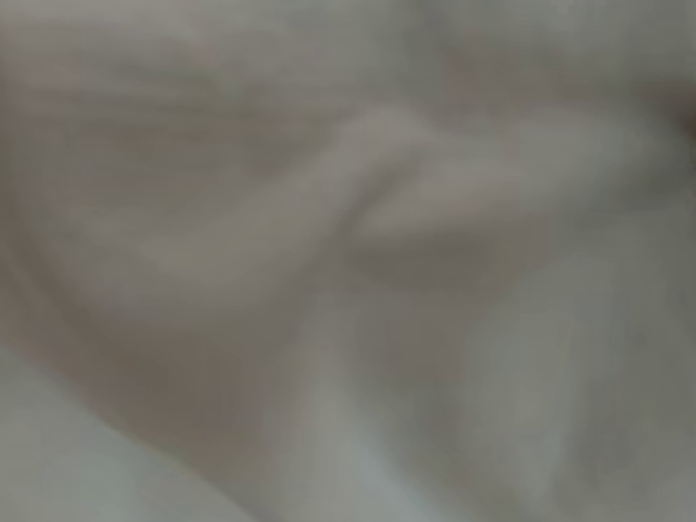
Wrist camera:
Prompt: Which of the point at (450, 219) and the point at (21, 447) is at the front, depth-wise? Tell me briefly.
Response: The point at (450, 219), by the look of it.

Prompt: Report the depth difference of the point at (197, 509) with respect to the point at (513, 202). Tell me briefly.
Response: The point at (197, 509) sits 3.6 cm further back.

Prompt: How much distance lies between the point at (21, 447) and the point at (450, 219), point to point? Tell me briefly.
Response: Just about 7.4 cm.

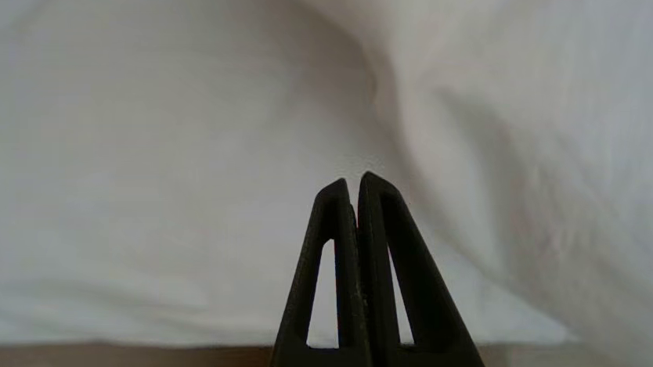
Prompt: How much distance lies between the point at (652, 320) and the point at (275, 242), point to point? Tell me briefly.
Response: Just about 16.9 cm.

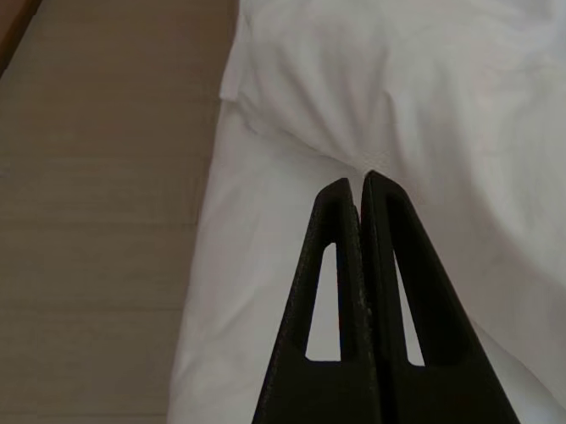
Prompt: How much distance lies between the point at (169, 46) and the point at (88, 206), point to point? Tell me briefly.
Response: Just about 52.9 cm.

